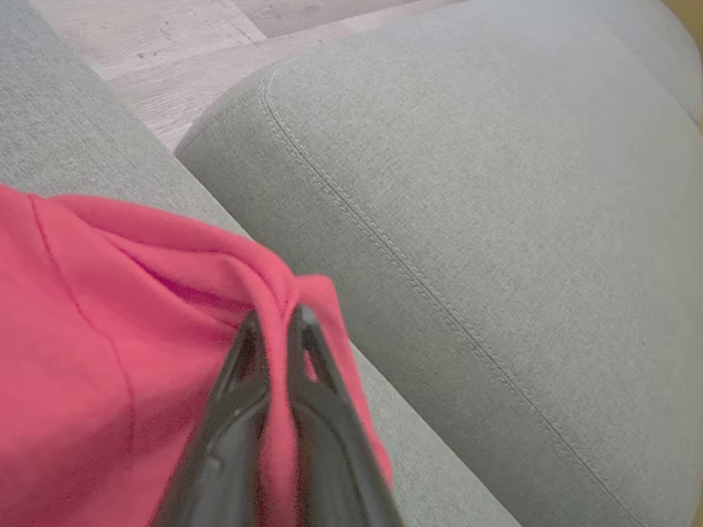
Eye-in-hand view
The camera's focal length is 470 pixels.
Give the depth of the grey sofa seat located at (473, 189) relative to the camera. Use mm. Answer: 433 mm
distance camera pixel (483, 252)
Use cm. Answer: 40.7 cm
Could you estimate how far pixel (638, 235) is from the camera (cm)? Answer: 58.4 cm
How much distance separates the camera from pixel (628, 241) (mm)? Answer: 554 mm
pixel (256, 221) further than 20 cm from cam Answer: yep
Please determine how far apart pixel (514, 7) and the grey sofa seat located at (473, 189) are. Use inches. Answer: 21.9 in
